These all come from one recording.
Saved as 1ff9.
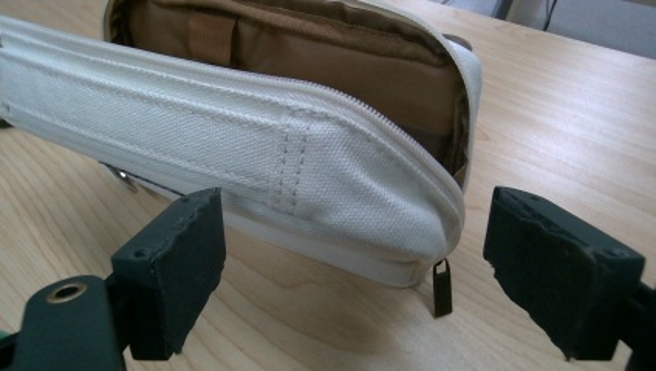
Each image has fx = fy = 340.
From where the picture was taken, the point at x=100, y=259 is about 18.5 centimeters away.
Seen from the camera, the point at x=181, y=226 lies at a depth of 7.4 centimeters.
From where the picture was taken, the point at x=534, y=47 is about 31.4 centimeters away.
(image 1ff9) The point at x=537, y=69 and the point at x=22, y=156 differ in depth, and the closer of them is the point at x=22, y=156.
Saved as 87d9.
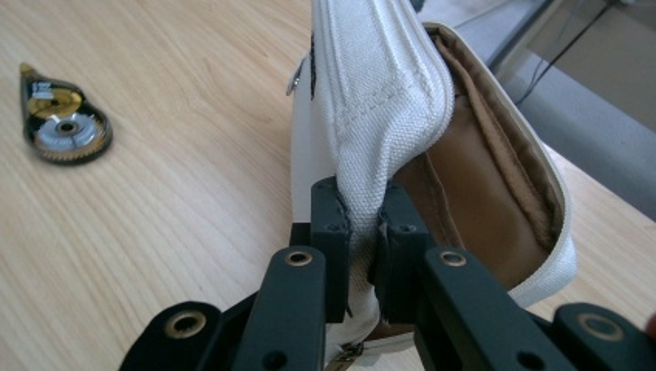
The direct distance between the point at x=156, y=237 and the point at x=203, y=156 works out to 7.2 centimeters.
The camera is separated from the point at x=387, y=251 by 7.9 centimeters.
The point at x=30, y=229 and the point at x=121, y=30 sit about 21.0 centimeters from each other.
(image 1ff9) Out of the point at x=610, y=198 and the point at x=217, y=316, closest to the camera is the point at x=217, y=316.
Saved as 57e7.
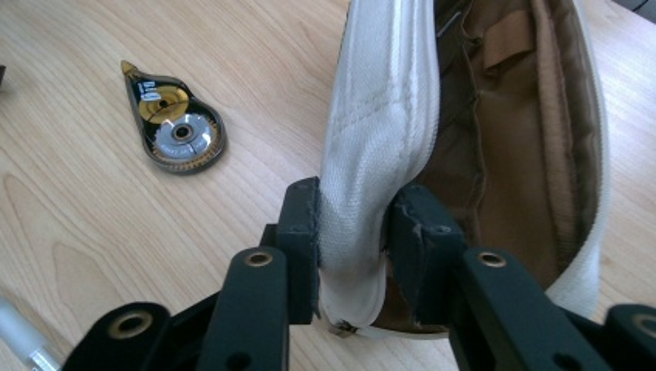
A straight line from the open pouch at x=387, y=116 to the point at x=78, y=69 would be 25.6 centimeters long.
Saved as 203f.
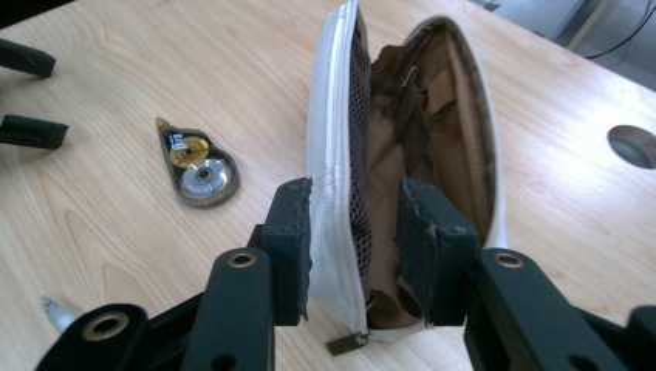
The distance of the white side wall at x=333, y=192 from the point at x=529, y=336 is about 9.2 centimeters.
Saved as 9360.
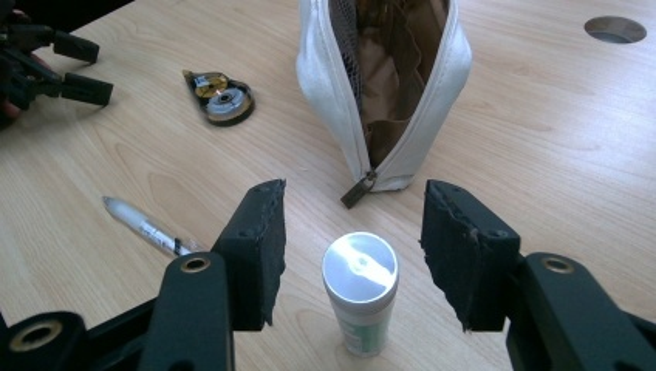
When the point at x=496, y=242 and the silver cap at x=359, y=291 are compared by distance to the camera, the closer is the point at x=496, y=242.
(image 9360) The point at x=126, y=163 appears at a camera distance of 28.8 centimeters.
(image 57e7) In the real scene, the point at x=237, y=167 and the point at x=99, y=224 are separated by 8.4 centimeters, point to point.
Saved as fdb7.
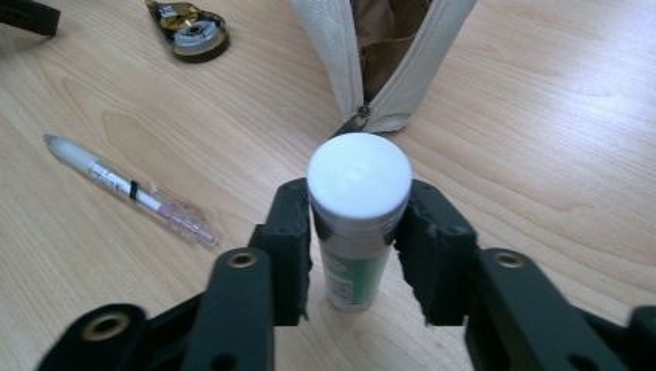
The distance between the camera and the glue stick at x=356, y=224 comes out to 7.7 centimeters.
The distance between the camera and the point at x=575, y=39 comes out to 25.4 centimeters.
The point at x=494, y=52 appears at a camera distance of 25.0 centimeters.
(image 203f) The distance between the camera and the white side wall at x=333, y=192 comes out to 13.7 centimeters.
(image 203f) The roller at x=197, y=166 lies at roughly 26.0 centimeters from the camera.
